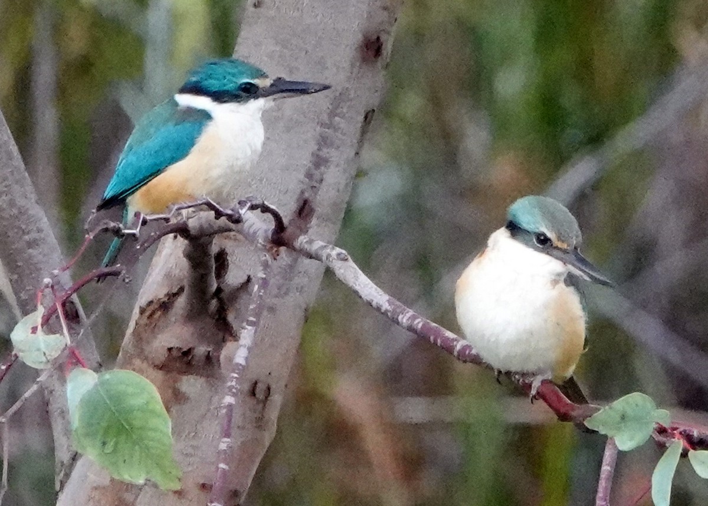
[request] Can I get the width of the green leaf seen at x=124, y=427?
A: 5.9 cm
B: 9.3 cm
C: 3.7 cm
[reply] A
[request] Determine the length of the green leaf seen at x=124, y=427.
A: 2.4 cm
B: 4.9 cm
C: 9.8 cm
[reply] C
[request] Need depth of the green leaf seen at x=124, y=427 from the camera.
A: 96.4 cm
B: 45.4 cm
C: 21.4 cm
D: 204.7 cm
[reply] A
